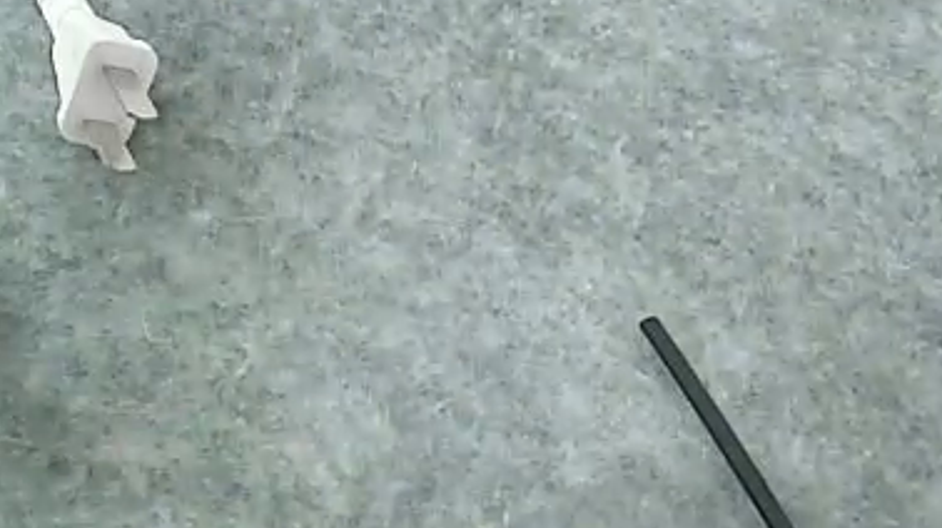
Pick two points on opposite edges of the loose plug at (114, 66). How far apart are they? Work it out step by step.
True span: about 2.0 cm
Edge pixels: (56, 76), (157, 60)
Apparent span = sqrt((157 - 56)^2 + (76 - 60)^2) = 102 px
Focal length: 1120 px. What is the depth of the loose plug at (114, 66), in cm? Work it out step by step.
Distance from the camera = focal length * true span / apparent span = 1120 * 2.0 / 102 = 22.0 cm
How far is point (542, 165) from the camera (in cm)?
25.0
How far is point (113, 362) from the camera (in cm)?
21.7
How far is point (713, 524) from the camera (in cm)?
22.3
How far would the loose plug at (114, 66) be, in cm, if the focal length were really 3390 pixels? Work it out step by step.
Distance from the camera = focal length * true span / apparent span = 3390 * 2.0 / 102 = 66.5 cm
